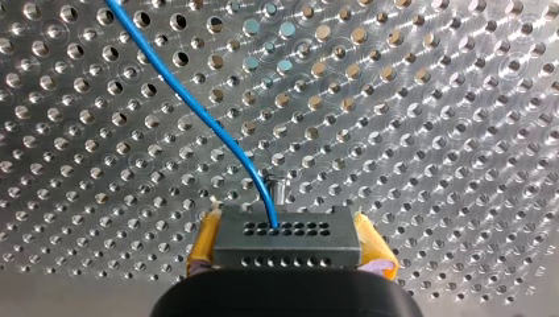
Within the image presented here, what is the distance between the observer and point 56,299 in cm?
32.9

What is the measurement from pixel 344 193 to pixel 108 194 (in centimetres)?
16.4

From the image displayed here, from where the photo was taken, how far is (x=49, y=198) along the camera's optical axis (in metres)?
0.280

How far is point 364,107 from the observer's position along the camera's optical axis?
0.242 m

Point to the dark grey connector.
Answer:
[288,239]

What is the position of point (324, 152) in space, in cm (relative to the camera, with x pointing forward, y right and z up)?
(25.9, 2.9, 1.1)

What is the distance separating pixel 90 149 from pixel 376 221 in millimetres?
201

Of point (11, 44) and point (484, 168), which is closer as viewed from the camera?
point (11, 44)

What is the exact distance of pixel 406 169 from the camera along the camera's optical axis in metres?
0.263

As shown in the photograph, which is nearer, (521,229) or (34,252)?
(521,229)

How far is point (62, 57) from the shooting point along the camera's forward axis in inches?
9.15

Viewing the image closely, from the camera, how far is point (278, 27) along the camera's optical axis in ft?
0.727

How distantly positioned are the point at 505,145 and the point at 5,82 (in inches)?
12.27

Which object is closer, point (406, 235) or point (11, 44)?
point (11, 44)

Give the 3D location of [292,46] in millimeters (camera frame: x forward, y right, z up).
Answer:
(226, 6, 70)

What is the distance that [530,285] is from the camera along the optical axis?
1.016 ft

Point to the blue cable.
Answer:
(198, 112)

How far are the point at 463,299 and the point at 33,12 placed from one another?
35.6cm

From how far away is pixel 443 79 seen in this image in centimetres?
23.3
